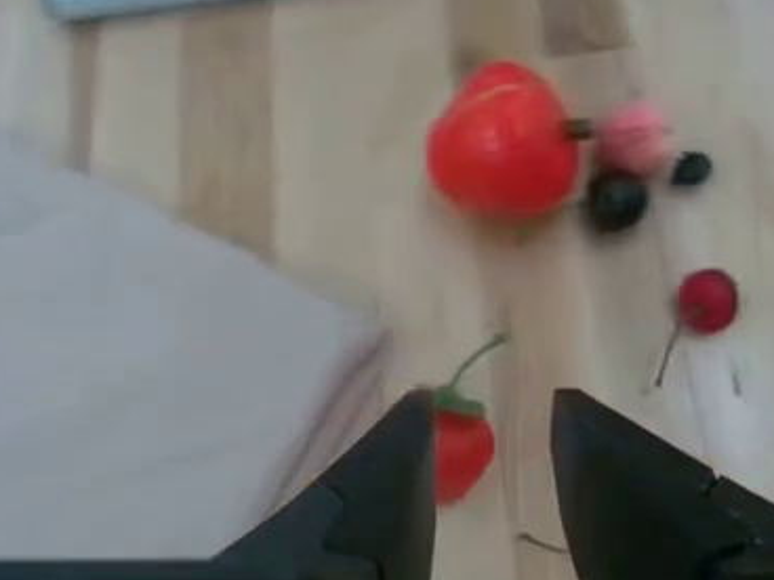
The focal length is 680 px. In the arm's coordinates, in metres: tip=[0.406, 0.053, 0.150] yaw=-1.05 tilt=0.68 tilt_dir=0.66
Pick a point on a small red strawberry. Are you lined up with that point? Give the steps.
Small red strawberry: at (459, 448)
Going straight down, the gripper lands at: (507, 474)
Error right in the picture ≈ -0.015 m
Error up in the picture ≈ 0.008 m
Picture right, in the arm's axes = (cos(yaw), sin(yaw)) = (cos(-1.05), sin(-1.05)) = (0.498, -0.867)
Picture up, in the arm's axes = (-sin(yaw), cos(yaw)) = (0.867, 0.498)
Move = error right × picture right + error up × picture up = -0.015 × (0.498, -0.867) + 0.008 × (0.867, 0.498) = (-0.001, 0.017) m
New position = tip + move = (0.406, 0.053) + (-0.001, 0.017) = (0.405, 0.070) m
Distance to move = √((-0.001)² + 0.017²) = 0.017 m
Lined up (within 0.02 m)? 0.017 < 0.02, so yes
